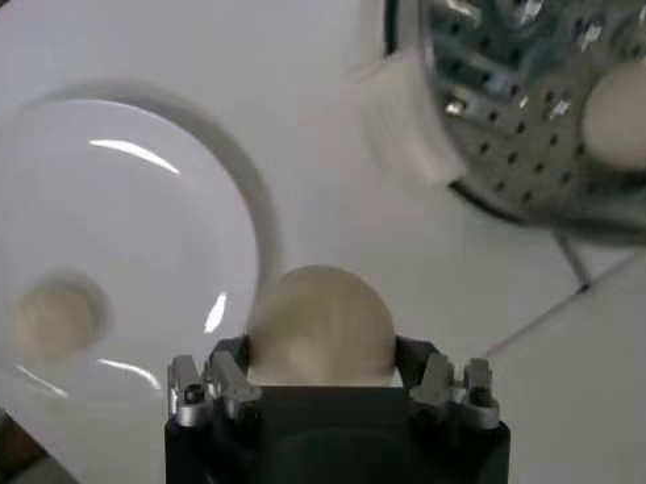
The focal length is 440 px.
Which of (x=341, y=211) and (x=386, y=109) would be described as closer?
(x=386, y=109)

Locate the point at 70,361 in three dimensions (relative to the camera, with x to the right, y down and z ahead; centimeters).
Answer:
(-27.7, 13.0, 46.0)

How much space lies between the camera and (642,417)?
60.3 centimetres

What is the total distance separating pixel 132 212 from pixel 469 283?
0.388m

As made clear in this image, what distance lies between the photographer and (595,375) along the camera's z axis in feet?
1.891

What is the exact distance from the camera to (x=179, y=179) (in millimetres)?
434

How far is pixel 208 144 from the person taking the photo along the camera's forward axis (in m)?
0.442

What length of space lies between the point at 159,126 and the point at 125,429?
1.153 ft

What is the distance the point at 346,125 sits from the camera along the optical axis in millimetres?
461

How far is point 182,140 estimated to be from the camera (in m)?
0.417

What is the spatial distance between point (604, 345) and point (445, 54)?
454 millimetres

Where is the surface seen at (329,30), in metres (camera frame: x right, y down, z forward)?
(0.006, -0.210, 0.437)

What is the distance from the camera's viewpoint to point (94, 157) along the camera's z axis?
420mm

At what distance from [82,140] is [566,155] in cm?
43.1

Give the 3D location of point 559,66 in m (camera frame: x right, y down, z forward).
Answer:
(0.176, -0.131, 0.334)

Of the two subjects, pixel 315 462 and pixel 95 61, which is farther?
pixel 95 61

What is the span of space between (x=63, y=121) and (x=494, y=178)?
0.388 meters

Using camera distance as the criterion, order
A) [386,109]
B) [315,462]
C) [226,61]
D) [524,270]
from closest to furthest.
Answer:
1. [315,462]
2. [386,109]
3. [226,61]
4. [524,270]

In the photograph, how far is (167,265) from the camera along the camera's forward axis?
0.456 m

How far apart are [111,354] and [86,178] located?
0.193 meters

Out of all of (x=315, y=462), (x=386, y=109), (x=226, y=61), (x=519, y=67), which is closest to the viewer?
(x=315, y=462)

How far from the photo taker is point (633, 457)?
61.6cm

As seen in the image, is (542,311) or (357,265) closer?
(357,265)
